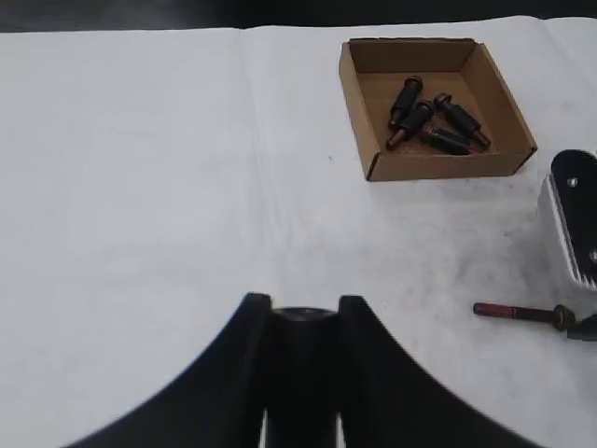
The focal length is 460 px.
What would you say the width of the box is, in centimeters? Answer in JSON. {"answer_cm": 16}
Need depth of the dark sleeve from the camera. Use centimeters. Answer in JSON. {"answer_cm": 10}
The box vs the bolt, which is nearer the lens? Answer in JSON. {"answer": "bolt"}
